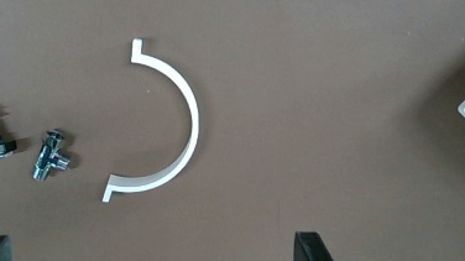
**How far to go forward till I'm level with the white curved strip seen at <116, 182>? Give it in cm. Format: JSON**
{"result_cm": 39.6}

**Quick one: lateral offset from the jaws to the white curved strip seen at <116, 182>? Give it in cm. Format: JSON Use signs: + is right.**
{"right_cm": -7.2}

